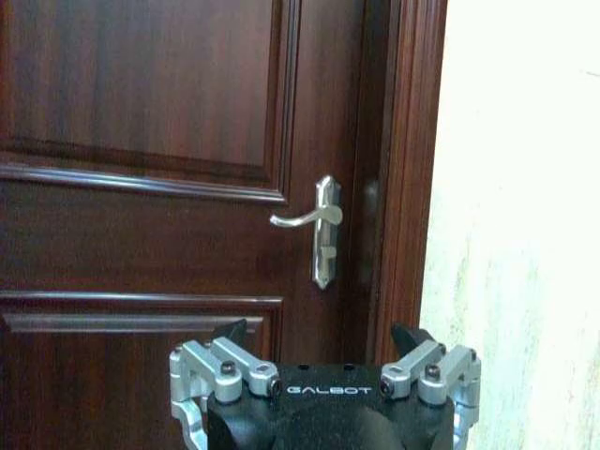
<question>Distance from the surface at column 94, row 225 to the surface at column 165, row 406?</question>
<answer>24.2 centimetres</answer>
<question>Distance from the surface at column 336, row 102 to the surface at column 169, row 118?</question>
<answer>27.3 centimetres</answer>
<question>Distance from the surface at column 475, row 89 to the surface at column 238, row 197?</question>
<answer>40.1 centimetres</answer>
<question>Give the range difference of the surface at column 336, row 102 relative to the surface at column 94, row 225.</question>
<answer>7.6 centimetres</answer>
